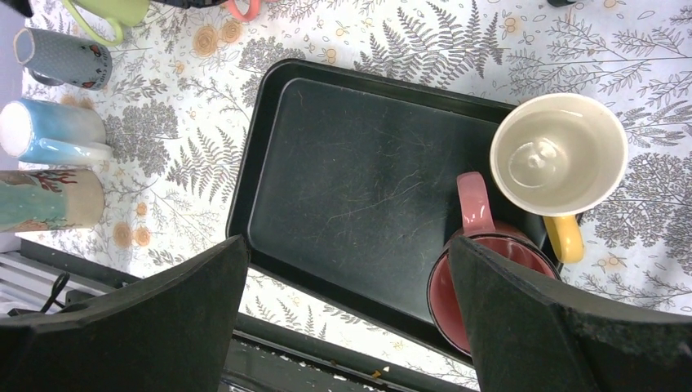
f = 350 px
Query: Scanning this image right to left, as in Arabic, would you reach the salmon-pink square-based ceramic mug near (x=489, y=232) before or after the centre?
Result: Before
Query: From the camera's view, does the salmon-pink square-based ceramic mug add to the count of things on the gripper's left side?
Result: No
